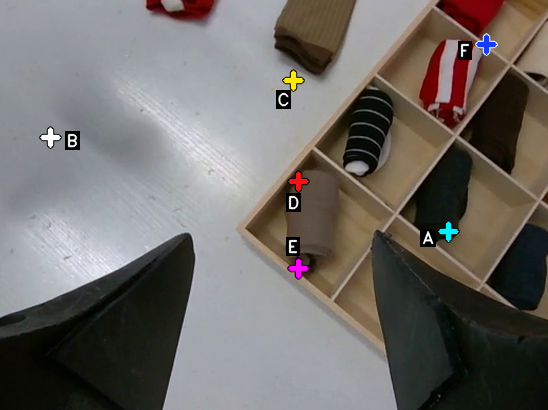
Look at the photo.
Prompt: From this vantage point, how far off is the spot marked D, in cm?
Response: 43.0 cm.

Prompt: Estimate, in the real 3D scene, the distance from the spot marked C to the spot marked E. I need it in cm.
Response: 22.1 cm.

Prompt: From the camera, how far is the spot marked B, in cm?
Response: 47.5 cm.

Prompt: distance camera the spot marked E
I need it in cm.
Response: 42.4 cm.

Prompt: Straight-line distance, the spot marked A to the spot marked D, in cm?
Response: 15.8 cm.

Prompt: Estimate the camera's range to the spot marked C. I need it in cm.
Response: 48.6 cm.

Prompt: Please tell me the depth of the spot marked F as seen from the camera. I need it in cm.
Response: 44.2 cm.

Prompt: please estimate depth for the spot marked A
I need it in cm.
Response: 40.3 cm.

